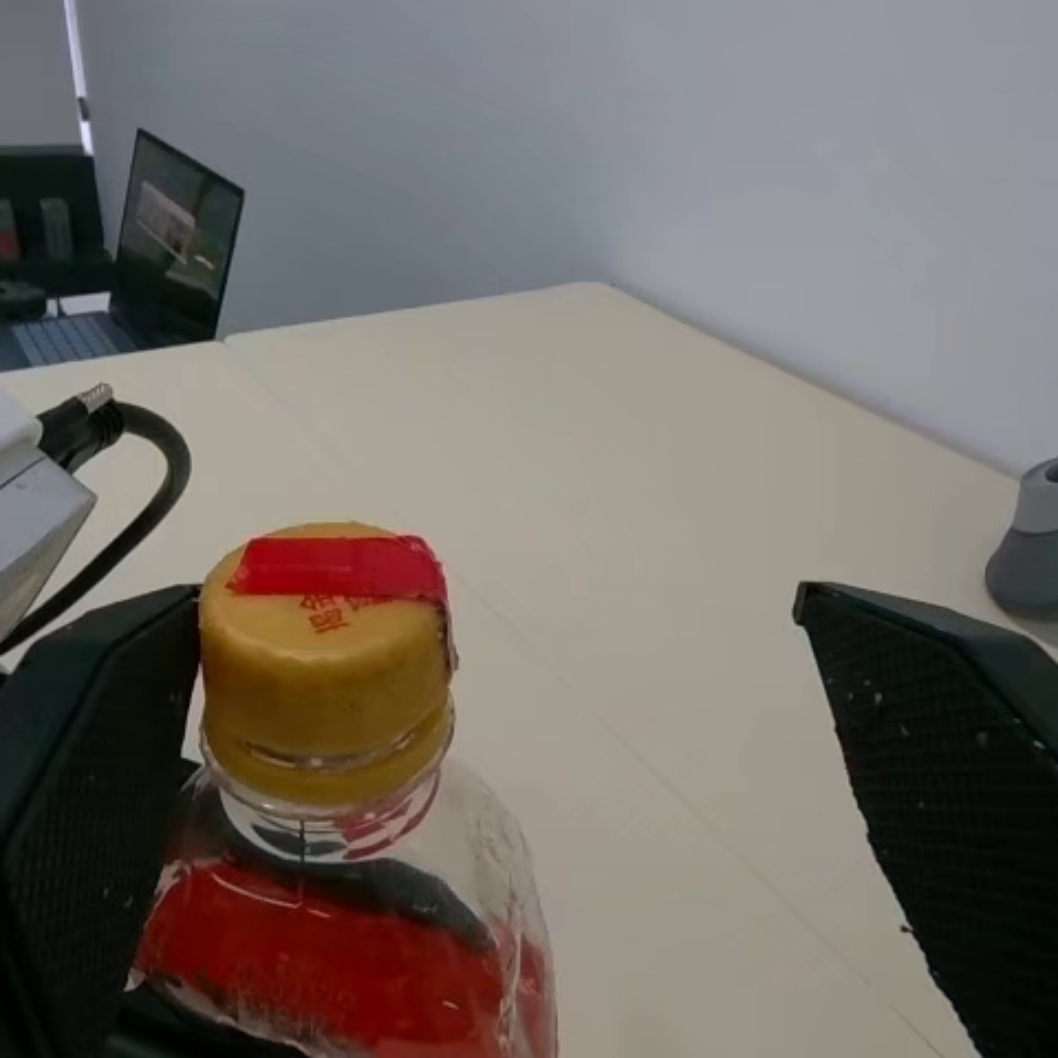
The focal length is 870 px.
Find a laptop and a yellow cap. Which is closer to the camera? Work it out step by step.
Laptop: pixel (181, 210), depth ≈ 95.3 cm
Yellow cap: pixel (329, 710), depth ≈ 8.5 cm
Depths: 8.5 < 95.3
Closer to the camera: yellow cap
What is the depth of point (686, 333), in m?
0.75
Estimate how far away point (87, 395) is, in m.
0.15
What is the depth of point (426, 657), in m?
0.09
